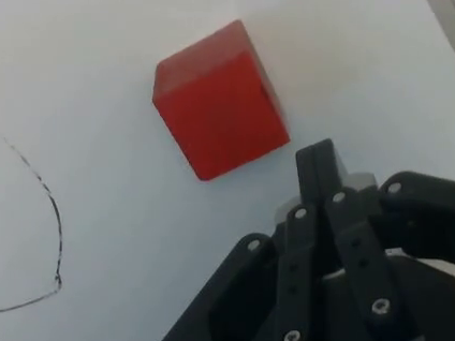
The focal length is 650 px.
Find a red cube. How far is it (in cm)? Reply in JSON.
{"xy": [214, 94], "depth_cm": 29.1}
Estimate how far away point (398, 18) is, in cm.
33.0
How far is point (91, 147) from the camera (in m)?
0.36
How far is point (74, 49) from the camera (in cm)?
33.0
